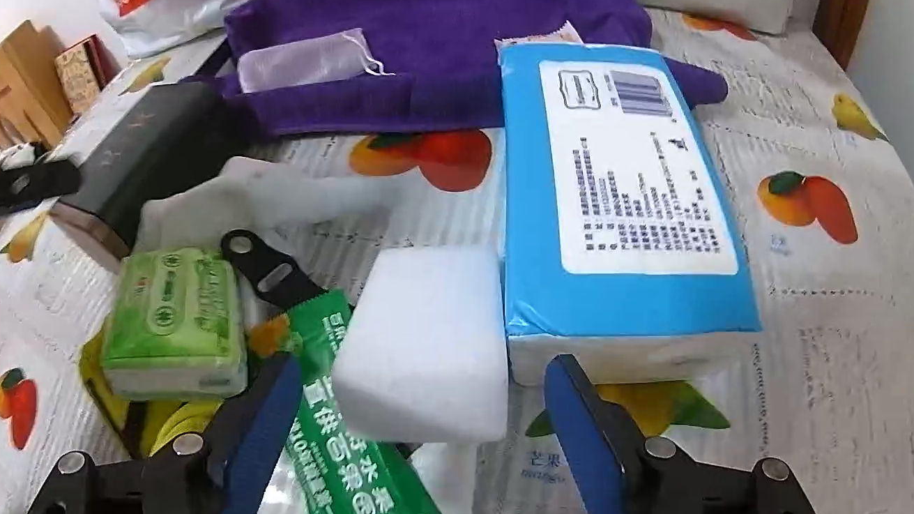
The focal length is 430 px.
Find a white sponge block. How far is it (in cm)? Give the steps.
Location: (419, 370)
Endpoints: (342, 345), (505, 343)
Size in the image = sqrt((505 - 342)**2 + (345 - 343)**2) = 163 px
Real size ~ 4.8 cm
Distance = focal length * real size / size in the image = 430 * 4.8 / 163 = 12.7 cm
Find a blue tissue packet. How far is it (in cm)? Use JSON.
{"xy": [628, 273], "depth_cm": 12.1}
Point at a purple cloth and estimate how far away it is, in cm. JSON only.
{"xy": [431, 24], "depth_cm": 33.1}
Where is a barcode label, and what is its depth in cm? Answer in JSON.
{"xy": [640, 93], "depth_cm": 16.4}
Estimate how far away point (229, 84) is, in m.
0.32
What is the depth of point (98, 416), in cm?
17.7
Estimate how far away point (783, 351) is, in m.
0.14
